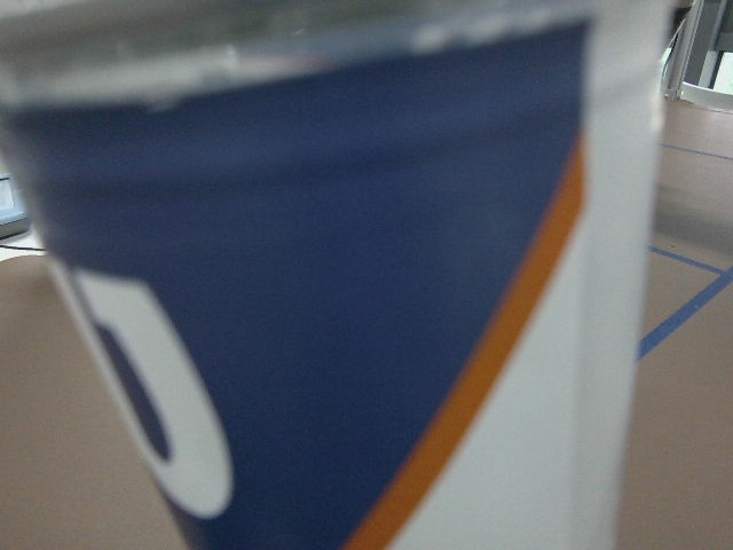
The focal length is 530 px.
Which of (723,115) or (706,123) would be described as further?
(723,115)

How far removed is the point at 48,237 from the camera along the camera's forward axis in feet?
0.599

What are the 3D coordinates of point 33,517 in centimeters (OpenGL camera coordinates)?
(-15.2, -11.0, -24.1)

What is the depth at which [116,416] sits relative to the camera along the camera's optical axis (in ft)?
0.978

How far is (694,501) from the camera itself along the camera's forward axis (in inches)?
9.87

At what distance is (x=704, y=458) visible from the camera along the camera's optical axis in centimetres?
27.3

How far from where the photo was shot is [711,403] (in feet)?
1.016

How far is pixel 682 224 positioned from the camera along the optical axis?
548 millimetres

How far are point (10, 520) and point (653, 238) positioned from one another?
1.773 ft

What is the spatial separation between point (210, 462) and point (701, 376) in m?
0.315

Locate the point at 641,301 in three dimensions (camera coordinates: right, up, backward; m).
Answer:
(0.206, -0.019, -0.398)

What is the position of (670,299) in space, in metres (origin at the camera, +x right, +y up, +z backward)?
(0.237, -0.018, -0.414)

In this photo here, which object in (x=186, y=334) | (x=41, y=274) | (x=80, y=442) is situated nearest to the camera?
(x=186, y=334)

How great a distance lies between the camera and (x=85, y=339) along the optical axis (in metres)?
0.320

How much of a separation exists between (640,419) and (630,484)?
0.167 ft

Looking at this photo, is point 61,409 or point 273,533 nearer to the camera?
point 273,533

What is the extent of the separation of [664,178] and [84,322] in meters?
0.676

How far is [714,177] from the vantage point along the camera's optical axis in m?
0.686

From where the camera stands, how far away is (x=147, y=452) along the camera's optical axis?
0.867 ft

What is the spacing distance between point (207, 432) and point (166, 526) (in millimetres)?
126

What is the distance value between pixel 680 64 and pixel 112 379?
1.238 m

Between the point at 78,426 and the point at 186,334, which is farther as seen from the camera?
the point at 78,426

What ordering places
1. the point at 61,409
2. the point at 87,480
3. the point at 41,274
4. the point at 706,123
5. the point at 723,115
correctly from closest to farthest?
the point at 87,480
the point at 61,409
the point at 41,274
the point at 706,123
the point at 723,115
